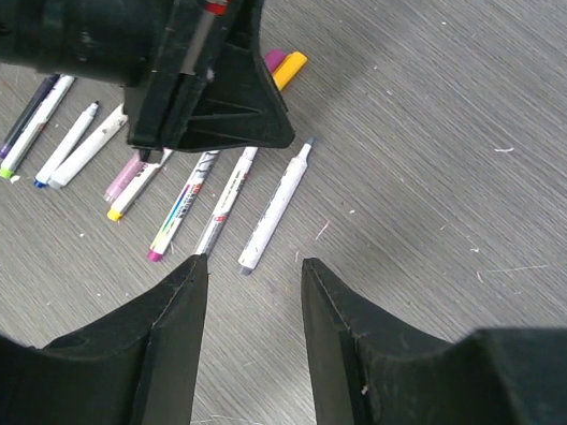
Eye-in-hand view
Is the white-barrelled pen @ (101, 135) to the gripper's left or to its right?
left
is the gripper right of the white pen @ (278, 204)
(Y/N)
N
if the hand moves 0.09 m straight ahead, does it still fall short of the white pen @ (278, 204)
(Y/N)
Y
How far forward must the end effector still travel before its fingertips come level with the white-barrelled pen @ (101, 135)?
approx. 0.178 m
